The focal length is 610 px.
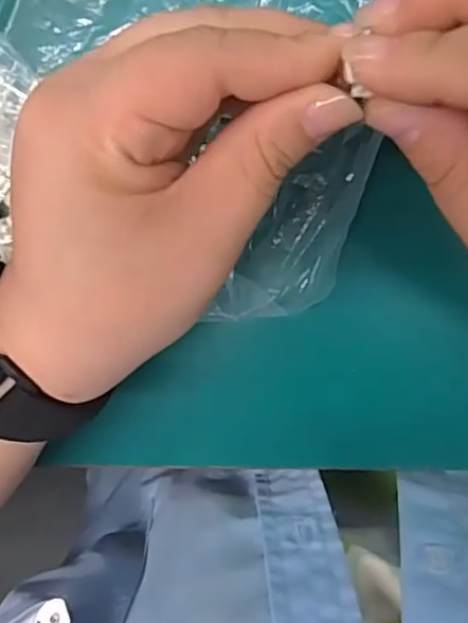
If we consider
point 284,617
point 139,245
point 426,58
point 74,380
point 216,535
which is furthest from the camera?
point 216,535

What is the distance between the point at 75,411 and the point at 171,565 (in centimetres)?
8.1

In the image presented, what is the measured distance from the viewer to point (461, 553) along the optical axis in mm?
225

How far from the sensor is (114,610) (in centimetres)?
22.8

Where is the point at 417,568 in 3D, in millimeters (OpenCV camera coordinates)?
(65, 91, 220)

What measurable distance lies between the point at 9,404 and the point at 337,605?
0.127 meters

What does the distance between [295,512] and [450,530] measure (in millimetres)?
60

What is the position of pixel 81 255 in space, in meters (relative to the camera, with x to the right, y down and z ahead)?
(-0.037, -0.014, 0.149)

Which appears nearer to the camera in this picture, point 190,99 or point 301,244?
point 190,99

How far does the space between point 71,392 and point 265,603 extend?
0.100 meters

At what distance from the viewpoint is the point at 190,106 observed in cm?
13.7

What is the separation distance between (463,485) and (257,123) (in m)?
0.201

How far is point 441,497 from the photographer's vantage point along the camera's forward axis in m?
0.259

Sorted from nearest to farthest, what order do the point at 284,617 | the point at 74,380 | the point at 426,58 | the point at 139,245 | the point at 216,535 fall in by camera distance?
the point at 426,58 → the point at 139,245 → the point at 74,380 → the point at 284,617 → the point at 216,535

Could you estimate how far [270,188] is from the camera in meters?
0.157

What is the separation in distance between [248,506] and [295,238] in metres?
0.114

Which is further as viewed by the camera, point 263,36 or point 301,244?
point 301,244

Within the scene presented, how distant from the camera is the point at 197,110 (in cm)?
13.9

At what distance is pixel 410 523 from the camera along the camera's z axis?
0.238m

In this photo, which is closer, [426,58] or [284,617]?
[426,58]

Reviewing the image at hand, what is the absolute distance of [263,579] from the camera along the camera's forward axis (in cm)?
22.2

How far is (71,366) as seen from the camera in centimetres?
17.7

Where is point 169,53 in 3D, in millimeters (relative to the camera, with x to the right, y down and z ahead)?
(-14, -58, 134)
